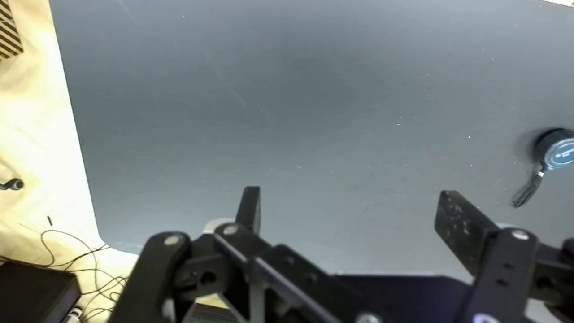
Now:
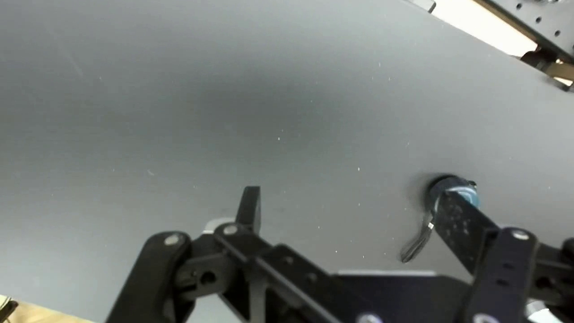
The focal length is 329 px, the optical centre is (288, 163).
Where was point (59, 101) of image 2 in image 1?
[229, 126]
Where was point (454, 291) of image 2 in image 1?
on the gripper
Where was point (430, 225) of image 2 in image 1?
[540, 173]
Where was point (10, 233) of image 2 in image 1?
[200, 223]
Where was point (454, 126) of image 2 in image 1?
[558, 87]
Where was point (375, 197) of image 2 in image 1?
[485, 157]
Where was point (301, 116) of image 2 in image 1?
[415, 104]
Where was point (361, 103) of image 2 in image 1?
[468, 84]
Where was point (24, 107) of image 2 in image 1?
[205, 135]
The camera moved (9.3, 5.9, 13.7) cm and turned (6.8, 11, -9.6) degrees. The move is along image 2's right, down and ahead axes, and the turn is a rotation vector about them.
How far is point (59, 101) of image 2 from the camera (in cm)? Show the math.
In image 1: (229, 126)
Lens distortion: small
Corrected for the turn = (229, 126) rotated by (-6.8, -11, 9.6) degrees = (166, 149)
Parallax in x = 166 - 59 = 107 px
Pixels from centre = 166 - 288 = -122 px
Depth = (focal length * move right - pixels from centre * move ahead) / parallax = (329 * 9.3 - (-122) * 13.7) / 107 = (3059.7 - (-1671.4)) / 107 = 4731.1 / 107 = 44.2 cm
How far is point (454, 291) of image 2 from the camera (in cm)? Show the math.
In image 1: it moves with the camera, so can't triangulate
Depth by eye: about 9.0 cm
